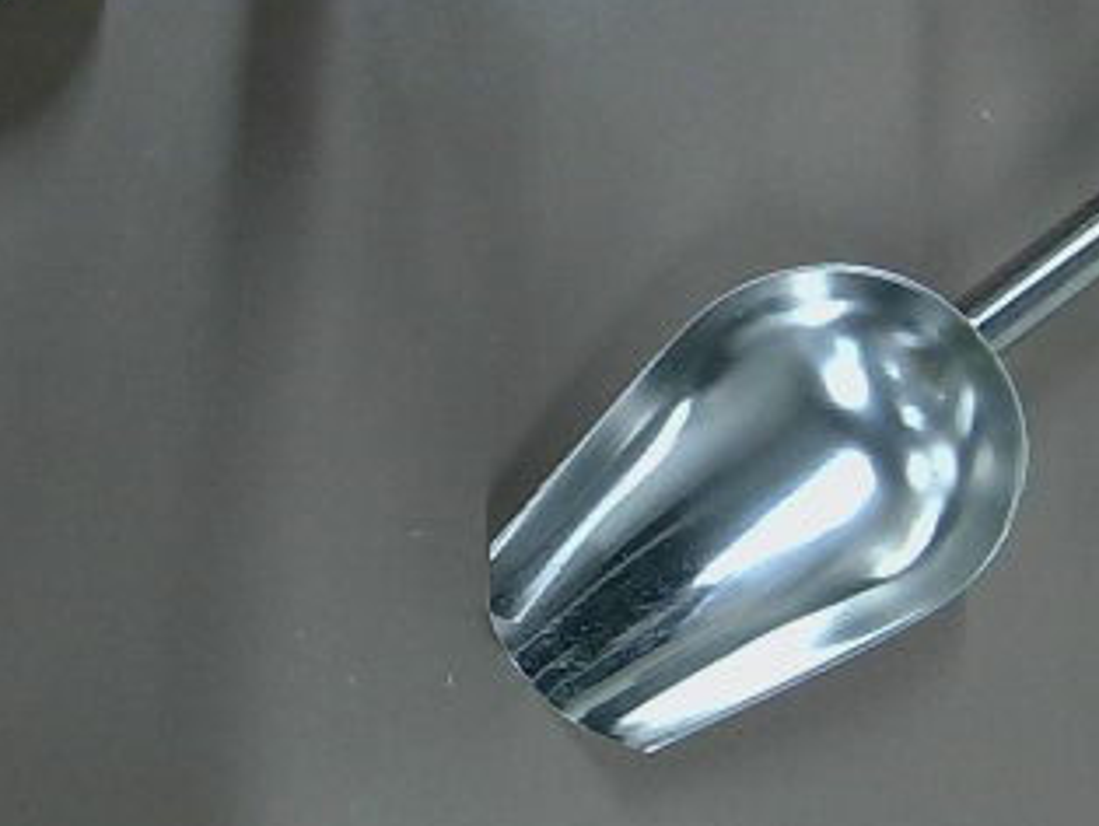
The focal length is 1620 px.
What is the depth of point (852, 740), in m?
0.448
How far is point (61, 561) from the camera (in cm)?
46.1
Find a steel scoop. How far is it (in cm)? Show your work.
Pixel: (799, 481)
Edges: (838, 266), (985, 561)
Apparent size = √((985 − 838)² + (561 − 266)²) = 330 px
Actual size ≈ 8.4 cm
Depth = focal length × actual size ÷ apparent size = 1620 × 8.4 ÷ 330 = 41.2 cm
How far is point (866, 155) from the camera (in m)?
0.469
